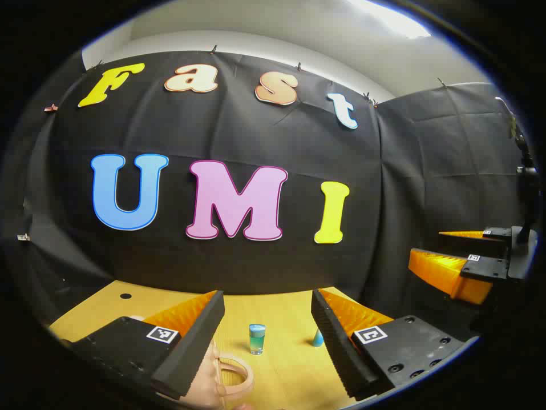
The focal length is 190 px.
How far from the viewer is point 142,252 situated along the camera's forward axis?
0.553m

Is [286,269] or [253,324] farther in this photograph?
[286,269]

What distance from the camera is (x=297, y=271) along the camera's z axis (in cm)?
74.0

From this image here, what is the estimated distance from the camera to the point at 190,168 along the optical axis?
580mm

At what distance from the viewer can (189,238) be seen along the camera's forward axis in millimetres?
599

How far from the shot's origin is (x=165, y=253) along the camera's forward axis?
580 millimetres

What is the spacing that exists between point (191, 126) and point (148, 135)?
6.91 inches

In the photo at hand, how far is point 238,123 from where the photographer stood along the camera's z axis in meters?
0.640

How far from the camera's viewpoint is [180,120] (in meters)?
0.561

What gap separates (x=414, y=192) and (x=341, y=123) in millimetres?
554

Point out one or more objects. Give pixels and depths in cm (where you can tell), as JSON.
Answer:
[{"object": "pale blue cap", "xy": [257, 329], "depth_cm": 32.4}, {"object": "looped carry handle", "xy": [238, 373]}, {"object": "light wooden tabletop", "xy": [280, 310], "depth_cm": 59.3}, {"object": "pale pink suitcase", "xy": [203, 380]}, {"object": "small blue cone-shaped tube", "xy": [318, 338], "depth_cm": 37.1}]

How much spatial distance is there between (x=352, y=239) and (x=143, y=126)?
1.065 m

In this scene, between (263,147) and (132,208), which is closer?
(132,208)

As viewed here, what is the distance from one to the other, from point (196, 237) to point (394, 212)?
0.941 m

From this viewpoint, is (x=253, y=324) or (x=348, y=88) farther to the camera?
(x=348, y=88)

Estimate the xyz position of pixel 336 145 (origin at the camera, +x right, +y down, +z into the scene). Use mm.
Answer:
(305, -325, 806)

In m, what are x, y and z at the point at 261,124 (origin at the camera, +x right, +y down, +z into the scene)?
(-0.048, -0.367, 0.675)

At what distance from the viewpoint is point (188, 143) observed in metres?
0.574
